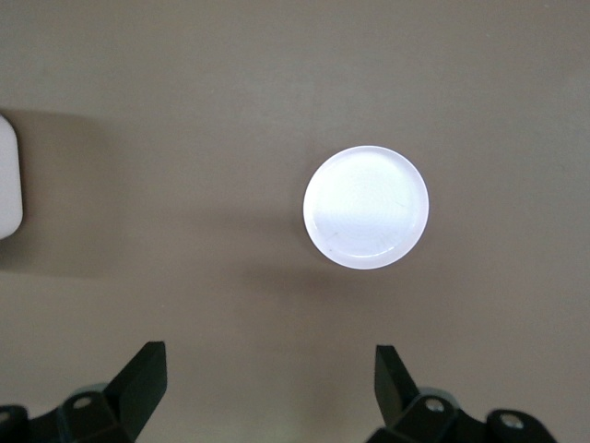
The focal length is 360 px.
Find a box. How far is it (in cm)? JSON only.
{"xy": [7, 180], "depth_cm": 51.5}
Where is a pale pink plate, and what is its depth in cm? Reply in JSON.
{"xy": [366, 207], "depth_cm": 54.3}
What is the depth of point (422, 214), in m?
0.53
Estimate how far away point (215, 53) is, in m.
0.51
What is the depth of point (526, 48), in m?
0.50
